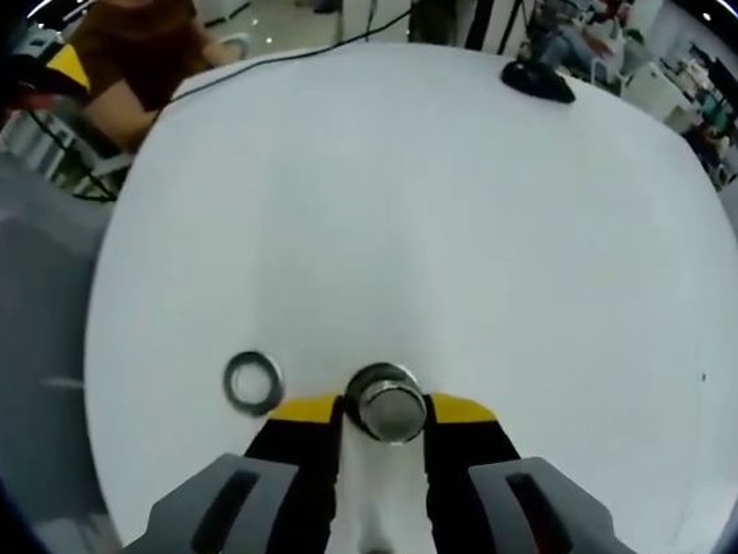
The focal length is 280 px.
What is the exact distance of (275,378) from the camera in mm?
135

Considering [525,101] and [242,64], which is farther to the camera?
[242,64]

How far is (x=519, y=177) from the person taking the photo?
0.615 feet

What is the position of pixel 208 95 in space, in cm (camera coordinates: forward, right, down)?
(23.6, -18.7, -20.9)

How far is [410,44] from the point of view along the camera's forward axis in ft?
0.904

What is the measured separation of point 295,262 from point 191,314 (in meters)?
0.075

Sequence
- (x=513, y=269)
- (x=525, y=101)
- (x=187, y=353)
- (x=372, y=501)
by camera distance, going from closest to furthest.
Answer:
1. (x=372, y=501)
2. (x=187, y=353)
3. (x=513, y=269)
4. (x=525, y=101)

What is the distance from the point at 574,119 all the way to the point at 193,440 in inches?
18.33

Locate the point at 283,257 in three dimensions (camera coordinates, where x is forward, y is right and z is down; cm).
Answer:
(16.1, -5.0, -1.2)

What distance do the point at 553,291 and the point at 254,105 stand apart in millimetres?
299

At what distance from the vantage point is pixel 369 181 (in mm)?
181

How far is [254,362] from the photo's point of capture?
0.138m

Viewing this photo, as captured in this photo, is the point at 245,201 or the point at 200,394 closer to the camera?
the point at 200,394

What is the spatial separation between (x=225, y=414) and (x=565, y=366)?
20.0cm

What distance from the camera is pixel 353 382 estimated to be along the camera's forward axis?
5.20 inches

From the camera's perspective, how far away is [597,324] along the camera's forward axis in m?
0.144

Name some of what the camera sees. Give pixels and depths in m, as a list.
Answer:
- large bolt (386, 403): 0.077 m

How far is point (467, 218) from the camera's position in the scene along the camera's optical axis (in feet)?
0.563
